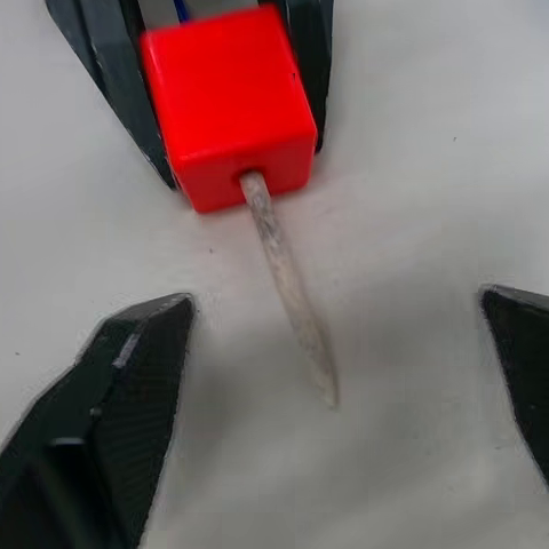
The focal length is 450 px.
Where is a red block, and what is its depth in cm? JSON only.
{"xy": [230, 102], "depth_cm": 9.2}
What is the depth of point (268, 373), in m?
0.103
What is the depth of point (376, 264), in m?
0.111
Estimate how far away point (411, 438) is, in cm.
10.1
